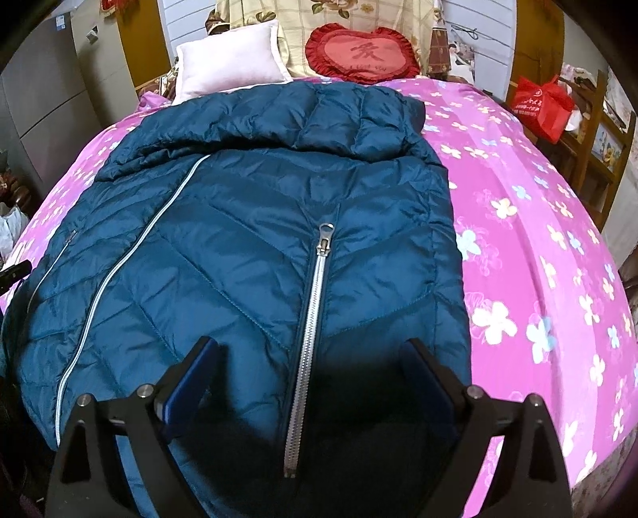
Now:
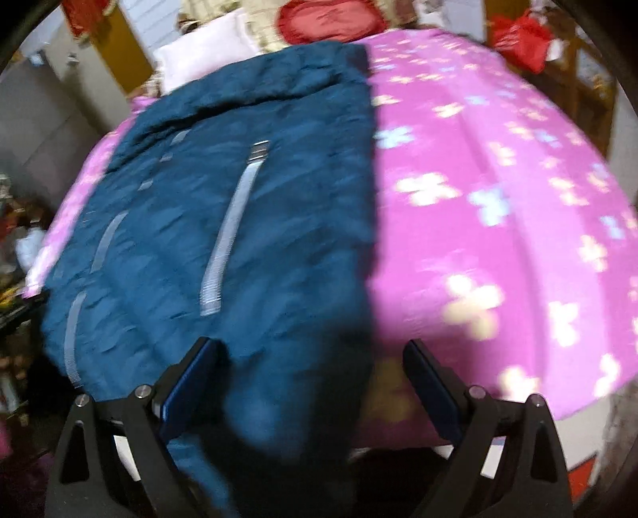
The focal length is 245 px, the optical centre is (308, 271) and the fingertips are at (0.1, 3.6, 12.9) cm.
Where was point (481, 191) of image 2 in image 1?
[535, 322]
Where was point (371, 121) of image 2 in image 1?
[453, 227]
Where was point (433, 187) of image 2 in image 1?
[501, 321]
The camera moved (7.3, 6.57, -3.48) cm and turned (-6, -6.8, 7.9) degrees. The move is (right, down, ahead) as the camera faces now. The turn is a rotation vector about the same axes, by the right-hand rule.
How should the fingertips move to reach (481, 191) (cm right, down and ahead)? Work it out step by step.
Same point in image 1: (535, 322)
Lens distortion: too large to triangulate
Depth by eye ≈ 14.8 cm
Right of the camera ≈ 13.5 cm
Down from the camera ≈ -6.3 cm
Offset = (right, down, depth) - fingertips = (13.5, -6.3, 14.8) - (0.1, 3.6, 12.9) = (13.4, -9.9, 1.9) cm
Between the fingers? no
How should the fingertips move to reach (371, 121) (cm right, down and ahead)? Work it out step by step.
Same point in image 1: (453, 227)
Lens distortion: too large to triangulate
Depth by eye ≈ 18.8 cm
Right of the camera ≈ 5.8 cm
Down from the camera ≈ -13.8 cm
Offset = (right, down, depth) - fingertips = (5.8, -13.8, 18.8) - (0.1, 3.6, 12.9) = (5.7, -17.4, 5.9) cm
Between the fingers? no
